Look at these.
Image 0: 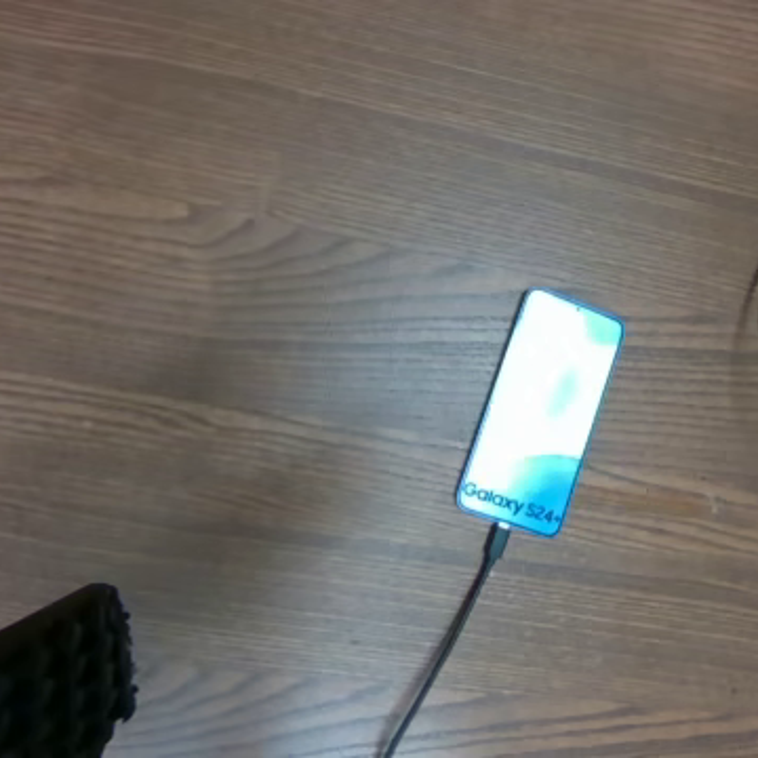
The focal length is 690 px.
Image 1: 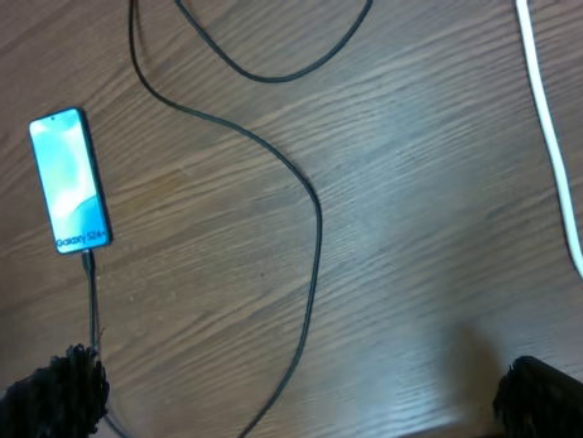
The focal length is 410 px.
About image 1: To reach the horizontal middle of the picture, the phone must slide right.
